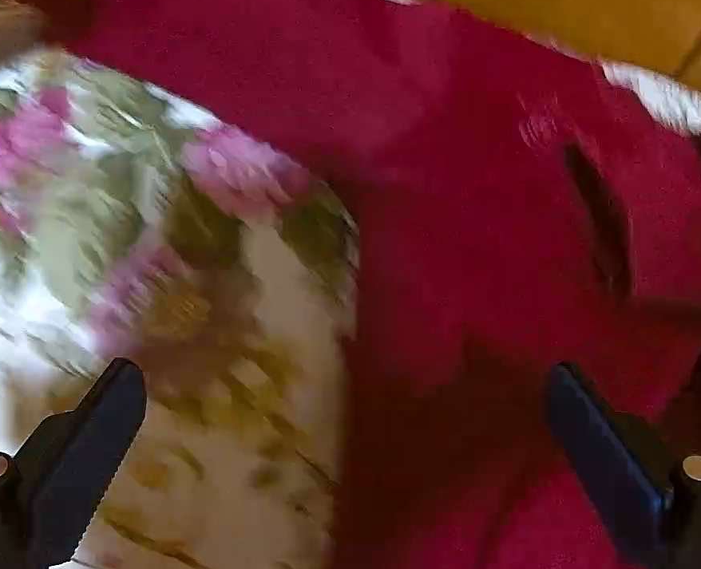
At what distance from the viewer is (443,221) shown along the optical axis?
19.5 centimetres

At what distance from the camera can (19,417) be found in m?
0.123

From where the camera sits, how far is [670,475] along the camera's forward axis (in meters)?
0.068

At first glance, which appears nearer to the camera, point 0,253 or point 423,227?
point 0,253

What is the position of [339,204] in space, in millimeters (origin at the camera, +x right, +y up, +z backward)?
(-4, 32, -200)

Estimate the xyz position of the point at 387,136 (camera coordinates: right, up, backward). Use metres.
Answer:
(0.016, 0.063, -0.206)

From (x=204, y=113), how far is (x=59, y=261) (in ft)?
0.298

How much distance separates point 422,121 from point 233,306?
119 millimetres

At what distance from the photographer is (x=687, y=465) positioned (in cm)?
6.8

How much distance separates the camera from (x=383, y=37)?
223 millimetres

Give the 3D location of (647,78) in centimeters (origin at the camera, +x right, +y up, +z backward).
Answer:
(29.8, 19.6, -39.7)

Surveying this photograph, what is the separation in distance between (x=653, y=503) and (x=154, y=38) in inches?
9.26

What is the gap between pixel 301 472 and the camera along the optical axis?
14.4 cm

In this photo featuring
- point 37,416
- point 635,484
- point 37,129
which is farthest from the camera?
point 37,129

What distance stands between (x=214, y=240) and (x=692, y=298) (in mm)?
211

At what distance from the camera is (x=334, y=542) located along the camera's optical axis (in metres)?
0.135

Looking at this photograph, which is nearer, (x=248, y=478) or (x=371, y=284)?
(x=248, y=478)

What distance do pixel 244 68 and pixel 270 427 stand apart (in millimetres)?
146

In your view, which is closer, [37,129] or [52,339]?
[52,339]

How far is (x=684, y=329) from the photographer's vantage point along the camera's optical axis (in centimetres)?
18.1

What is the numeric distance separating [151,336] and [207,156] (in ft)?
0.262

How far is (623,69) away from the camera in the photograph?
0.388m

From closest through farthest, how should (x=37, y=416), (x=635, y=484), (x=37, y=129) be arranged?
(x=635, y=484) < (x=37, y=416) < (x=37, y=129)
